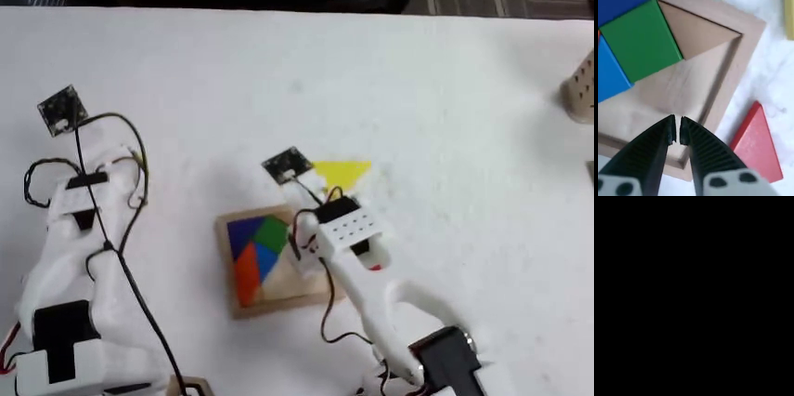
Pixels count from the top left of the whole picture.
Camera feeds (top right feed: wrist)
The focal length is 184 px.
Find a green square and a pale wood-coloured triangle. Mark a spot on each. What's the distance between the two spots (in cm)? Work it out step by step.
Green square: pixel (639, 41), depth ≈ 11.1 cm
Pale wood-coloured triangle: pixel (696, 34), depth ≈ 11.3 cm
Offset in the image plane ≈ 3.5 cm
Depth offset = 11.3 - 11.1 = 0.2 cm
Distance = √(offset in the image plane² + depth offset²) = √(3.5² + 0.2²) = 3.5 cm
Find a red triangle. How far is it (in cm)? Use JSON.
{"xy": [756, 143], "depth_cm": 13.4}
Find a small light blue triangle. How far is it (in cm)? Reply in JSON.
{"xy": [607, 73], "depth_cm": 11.9}
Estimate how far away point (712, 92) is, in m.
0.126
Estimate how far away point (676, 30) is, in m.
0.111
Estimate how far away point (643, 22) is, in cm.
10.7
